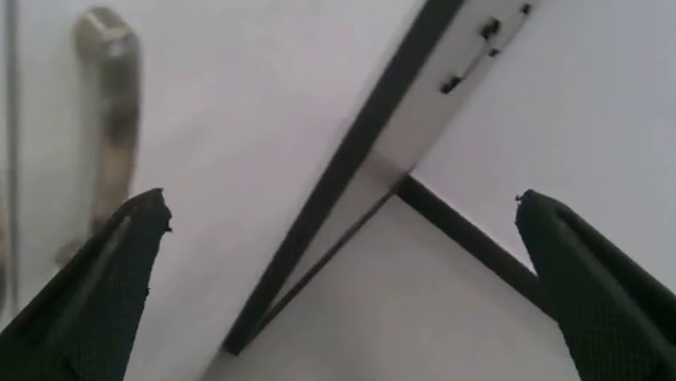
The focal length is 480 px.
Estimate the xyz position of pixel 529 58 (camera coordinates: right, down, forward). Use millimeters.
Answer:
(317, -218, 823)

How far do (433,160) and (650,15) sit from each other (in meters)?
0.41

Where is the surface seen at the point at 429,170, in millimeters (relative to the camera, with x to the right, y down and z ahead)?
(185, -39, 992)

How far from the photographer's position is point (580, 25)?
777 millimetres

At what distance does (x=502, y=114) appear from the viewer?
2.879 ft

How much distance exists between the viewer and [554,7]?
0.79m

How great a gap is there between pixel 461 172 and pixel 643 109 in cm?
30.7

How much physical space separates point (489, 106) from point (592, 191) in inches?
9.19

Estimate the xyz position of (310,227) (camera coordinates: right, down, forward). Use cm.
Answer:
(-2.9, 3.8, 47.6)

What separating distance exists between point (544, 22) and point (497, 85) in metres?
0.12

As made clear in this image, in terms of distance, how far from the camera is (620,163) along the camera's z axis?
82.9 centimetres

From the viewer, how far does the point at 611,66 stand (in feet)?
2.56

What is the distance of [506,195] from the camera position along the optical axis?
0.93 m

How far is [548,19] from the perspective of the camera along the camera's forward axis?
31.22 inches

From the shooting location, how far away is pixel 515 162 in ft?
2.95

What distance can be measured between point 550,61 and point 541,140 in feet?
0.44

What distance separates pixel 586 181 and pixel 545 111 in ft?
0.47

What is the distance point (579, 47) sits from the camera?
78.8 cm
